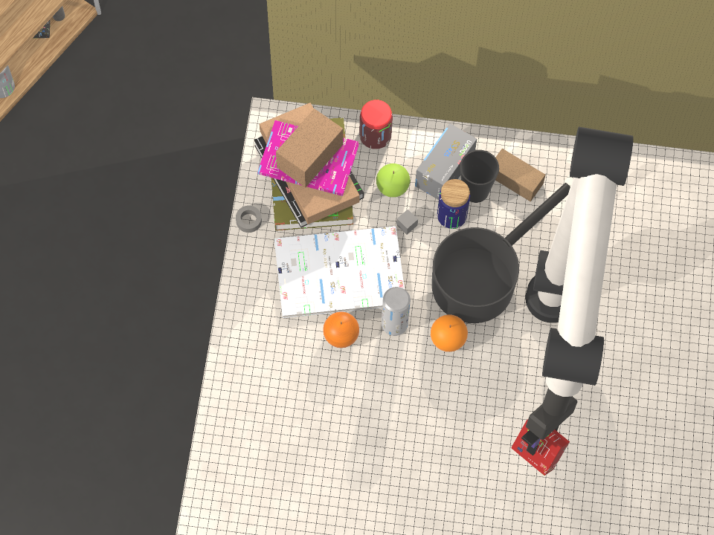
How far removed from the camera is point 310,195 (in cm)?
350.6

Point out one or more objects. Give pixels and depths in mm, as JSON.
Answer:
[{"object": "cup", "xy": [479, 173], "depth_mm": 3596}, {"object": "cube", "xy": [407, 221], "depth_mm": 3548}]

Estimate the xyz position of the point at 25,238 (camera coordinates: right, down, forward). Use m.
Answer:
(-0.814, -0.070, 4.316)

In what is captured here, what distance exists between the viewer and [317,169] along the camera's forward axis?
3492 mm

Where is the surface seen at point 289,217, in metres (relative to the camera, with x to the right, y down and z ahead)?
(-0.136, -0.102, 3.552)

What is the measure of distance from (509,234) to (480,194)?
0.13 meters

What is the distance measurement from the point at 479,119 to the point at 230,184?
64.9 centimetres

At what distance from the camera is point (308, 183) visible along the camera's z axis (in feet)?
11.49

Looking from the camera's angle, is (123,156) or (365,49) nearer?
(365,49)

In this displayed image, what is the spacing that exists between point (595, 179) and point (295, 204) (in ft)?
3.13

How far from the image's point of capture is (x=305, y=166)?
3.44 m

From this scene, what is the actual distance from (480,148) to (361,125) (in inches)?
10.18

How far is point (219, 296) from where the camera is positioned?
3512mm

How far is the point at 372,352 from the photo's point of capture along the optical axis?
136.58 inches

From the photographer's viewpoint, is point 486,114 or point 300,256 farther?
point 486,114

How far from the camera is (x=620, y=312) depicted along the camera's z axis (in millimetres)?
3508

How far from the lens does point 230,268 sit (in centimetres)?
353.7

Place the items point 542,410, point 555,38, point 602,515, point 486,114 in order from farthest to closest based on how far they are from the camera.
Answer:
1. point 486,114
2. point 555,38
3. point 602,515
4. point 542,410
